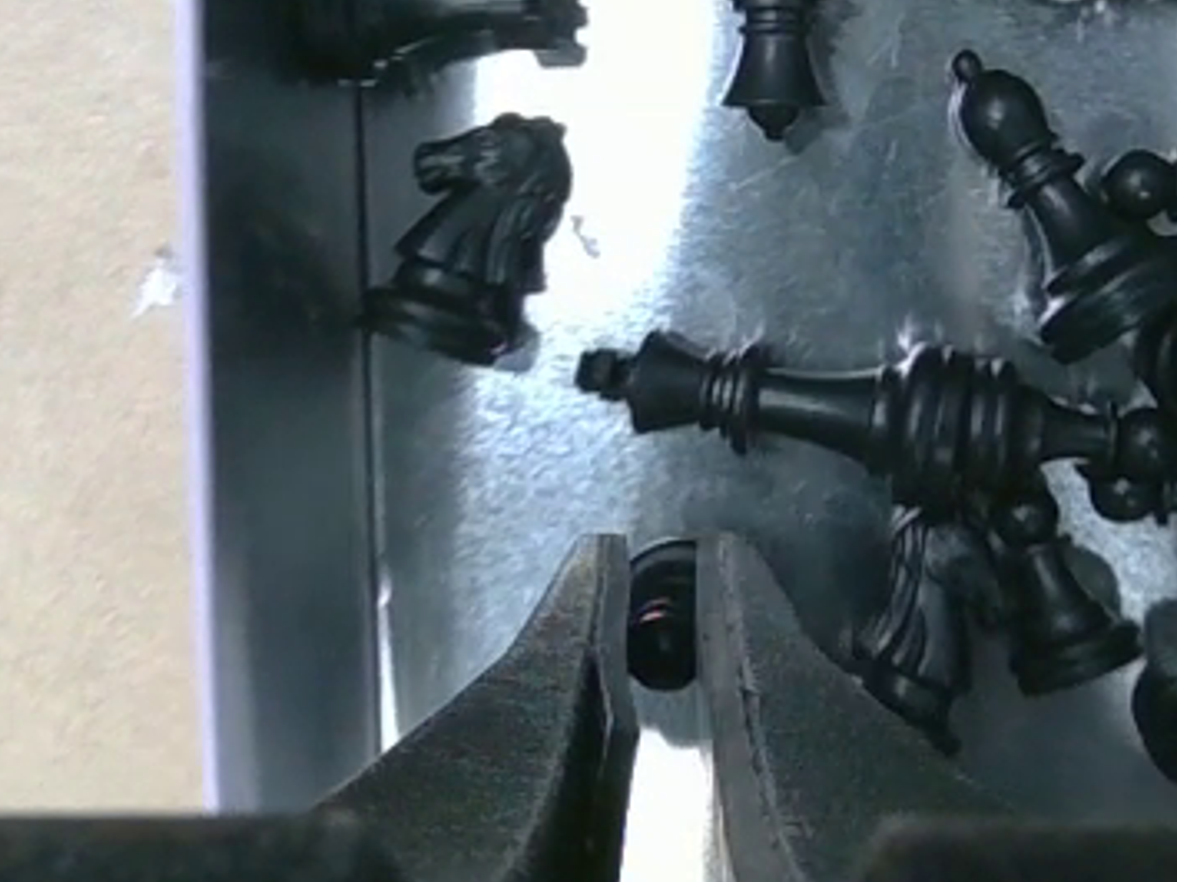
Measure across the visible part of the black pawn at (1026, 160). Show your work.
Physical span: about 3.8 cm
Edge pixels: (955, 55), (1138, 323)
Apparent span = sqrt((1138 - 955)^2 + (323 - 55)^2) = 325 px
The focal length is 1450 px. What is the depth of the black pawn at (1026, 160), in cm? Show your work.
Distance from the camera = focal length * physical span / apparent span = 1450 * 3.8 / 325 = 17.0 cm
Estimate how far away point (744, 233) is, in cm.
17.6
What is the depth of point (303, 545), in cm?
16.2
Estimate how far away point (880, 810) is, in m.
0.079
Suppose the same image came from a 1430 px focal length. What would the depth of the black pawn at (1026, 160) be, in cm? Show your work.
Distance from the camera = focal length * physical span / apparent span = 1430 * 3.8 / 325 = 16.7 cm
